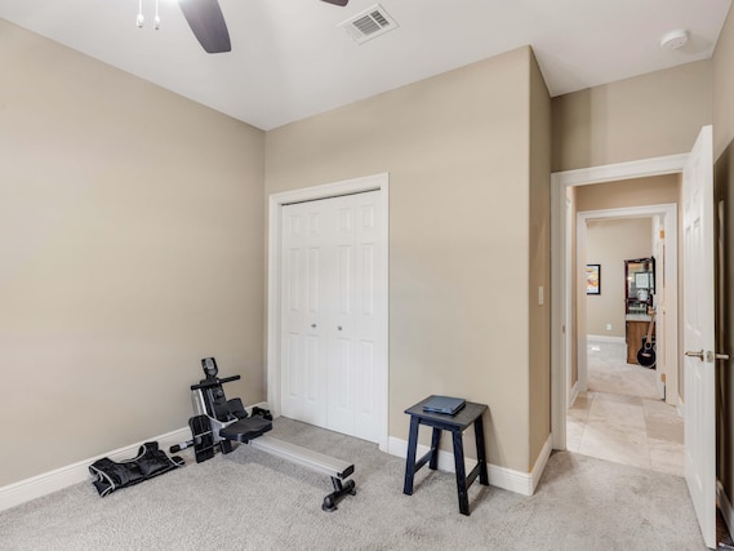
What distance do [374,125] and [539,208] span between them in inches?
56.4

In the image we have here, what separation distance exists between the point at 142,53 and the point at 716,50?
365 centimetres

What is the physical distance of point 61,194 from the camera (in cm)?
254

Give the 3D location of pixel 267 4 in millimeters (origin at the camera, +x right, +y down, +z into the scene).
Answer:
(-533, -1465, 2094)

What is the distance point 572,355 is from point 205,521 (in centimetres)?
382

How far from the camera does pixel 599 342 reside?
8014 mm

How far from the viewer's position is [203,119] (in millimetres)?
3330

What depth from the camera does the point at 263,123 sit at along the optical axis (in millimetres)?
3687

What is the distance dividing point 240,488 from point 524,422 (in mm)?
1843

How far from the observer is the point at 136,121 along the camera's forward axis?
2898 millimetres

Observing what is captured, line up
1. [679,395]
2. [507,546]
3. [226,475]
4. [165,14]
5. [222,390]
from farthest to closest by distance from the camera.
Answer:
[679,395] → [222,390] → [226,475] → [165,14] → [507,546]

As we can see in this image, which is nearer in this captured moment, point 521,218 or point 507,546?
point 507,546

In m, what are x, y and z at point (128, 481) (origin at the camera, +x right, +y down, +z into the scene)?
(-1.51, 1.31, 2.50)

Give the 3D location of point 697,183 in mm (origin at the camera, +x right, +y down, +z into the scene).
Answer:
(1825, -506, 2033)

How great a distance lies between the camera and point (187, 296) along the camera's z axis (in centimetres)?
320

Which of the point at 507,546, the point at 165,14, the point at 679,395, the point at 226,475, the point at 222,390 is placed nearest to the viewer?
the point at 507,546

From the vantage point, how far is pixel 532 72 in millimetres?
2412

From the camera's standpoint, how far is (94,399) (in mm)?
2663

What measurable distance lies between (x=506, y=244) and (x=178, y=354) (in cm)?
264

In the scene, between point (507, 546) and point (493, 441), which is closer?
point (507, 546)

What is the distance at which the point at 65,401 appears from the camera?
253cm

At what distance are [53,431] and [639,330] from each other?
24.4 ft

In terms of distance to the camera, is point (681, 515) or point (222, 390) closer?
point (681, 515)
